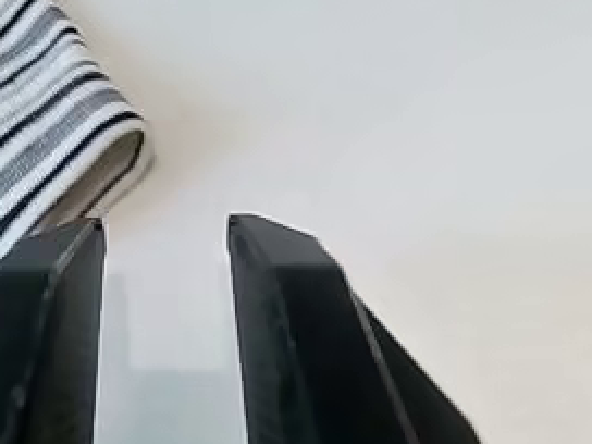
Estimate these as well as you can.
Tell me the distance from the camera to point 31,412. Tell me briefly.
Answer:
Somewhere near 58 mm.
I'd like the distance from the camera to point 57,260. Tell me briefly.
Answer:
75 mm, roughly.
In terms of depth, which comes first from the camera: point 57,188 or point 251,236? Tell me briefly.
Answer:
Going with point 251,236.
Tell me whether point 284,310 is closer to the camera than point 68,59. Return a boolean.
Answer:
True
distance point 284,310 and point 57,127
Tell me briefly.
Answer:
approx 81 mm
Please estimate how far point 31,412 lies from point 57,188. Tell me briefly.
Answer:
Around 73 mm, point to point.
